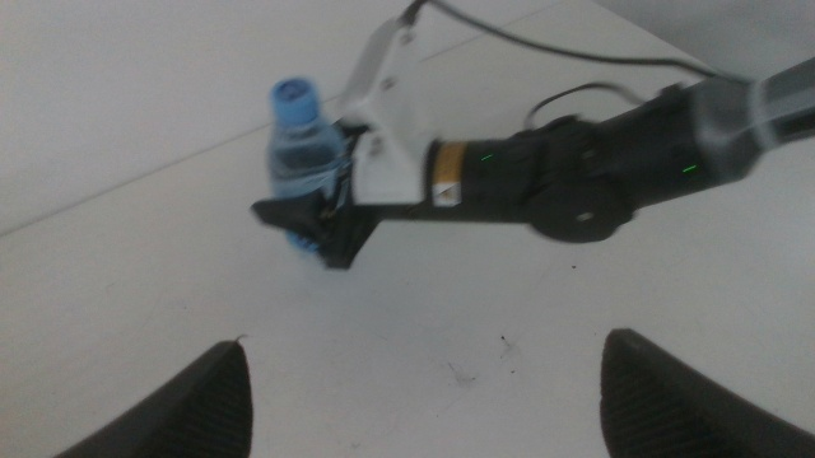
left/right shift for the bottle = Left 7 cm.
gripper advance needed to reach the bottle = 29 cm.
